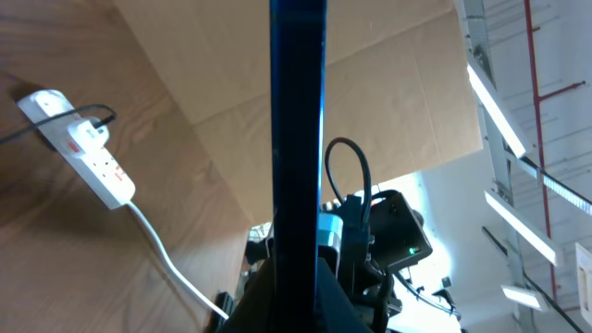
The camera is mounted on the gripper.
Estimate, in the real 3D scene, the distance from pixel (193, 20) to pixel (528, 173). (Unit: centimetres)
397.6
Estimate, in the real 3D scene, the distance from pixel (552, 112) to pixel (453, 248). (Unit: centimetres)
208.5
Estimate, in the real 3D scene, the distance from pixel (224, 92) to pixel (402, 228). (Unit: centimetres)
72.6
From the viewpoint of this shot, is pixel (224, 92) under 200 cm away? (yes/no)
Yes
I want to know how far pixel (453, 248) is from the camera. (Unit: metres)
4.188
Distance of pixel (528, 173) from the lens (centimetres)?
342.8
